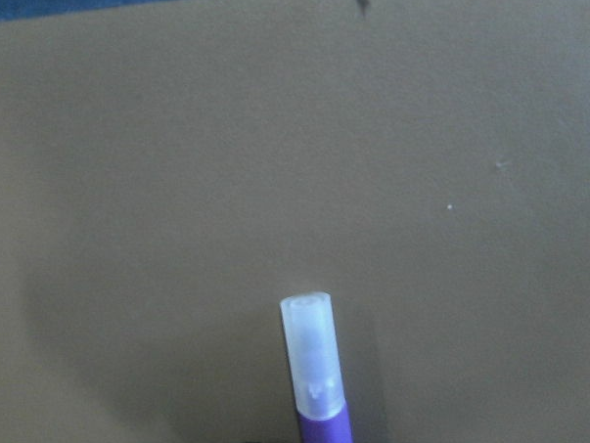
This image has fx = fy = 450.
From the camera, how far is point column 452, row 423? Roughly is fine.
6 in
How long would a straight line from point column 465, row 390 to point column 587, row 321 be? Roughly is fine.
2 in
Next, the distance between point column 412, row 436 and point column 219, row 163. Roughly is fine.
4 in
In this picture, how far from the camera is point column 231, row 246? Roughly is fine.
6 in
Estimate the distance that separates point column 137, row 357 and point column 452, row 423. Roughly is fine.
4 in
